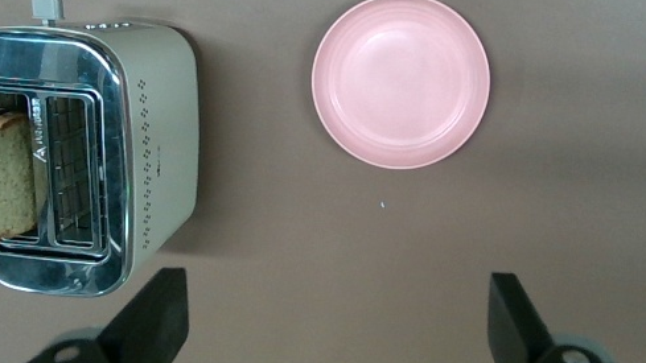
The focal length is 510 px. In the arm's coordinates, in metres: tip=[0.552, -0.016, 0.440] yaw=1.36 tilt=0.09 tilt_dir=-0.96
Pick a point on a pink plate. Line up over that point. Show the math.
Pink plate: pixel (399, 82)
Spot straight below the gripper: (386, 101)
Gap right in the picture ≈ 0.016 m
Gap up in the picture ≈ 0.022 m
Picture right, in the arm's axes = (cos(yaw), sin(yaw)) = (cos(1.36), sin(1.36)) = (0.209, 0.978)
Picture up, in the arm's axes = (-sin(yaw), cos(yaw)) = (-0.978, 0.209)
Move = gap right × picture right + gap up × picture up = 0.016 × (0.209, 0.978) + 0.022 × (-0.978, 0.209) = (-0.018, 0.020) m
New position = tip + move = (0.552, -0.016) + (-0.018, 0.020) = (0.534, 0.004) m
Length of the move = √((-0.018)² + 0.020²) = 0.027 m
Lined up to begin with (within 0.02 m)? 0.027 ≥ 0.02, so no
